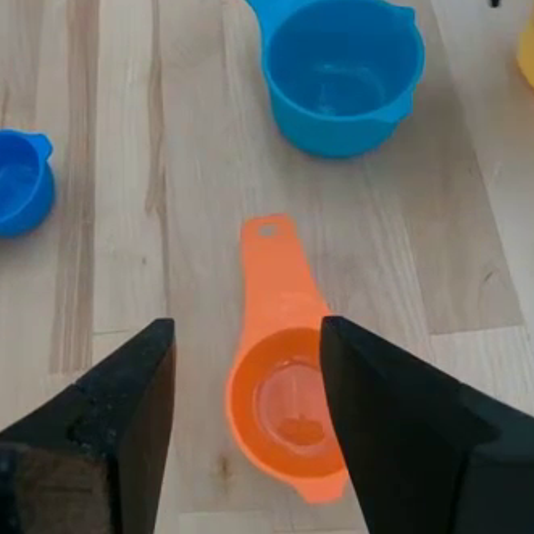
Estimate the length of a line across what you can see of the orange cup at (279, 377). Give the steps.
Actual span ≈ 13.3 cm
Opposite edges: (260, 218), (292, 486)
Span in pixels = √((292 − 260)² + (486 − 218)²) = 270 px
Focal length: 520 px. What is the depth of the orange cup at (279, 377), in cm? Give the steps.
Depth = focal length × actual span ÷ span in pixels = 520 × 13.3 ÷ 270 = 25.6 cm
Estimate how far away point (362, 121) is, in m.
0.266
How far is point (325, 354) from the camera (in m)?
0.103
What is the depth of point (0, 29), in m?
0.409
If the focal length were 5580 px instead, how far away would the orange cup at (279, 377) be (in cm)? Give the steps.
Depth = focal length × actual span ÷ span in pixels = 5580 × 13.3 ÷ 270 = 274.9 cm
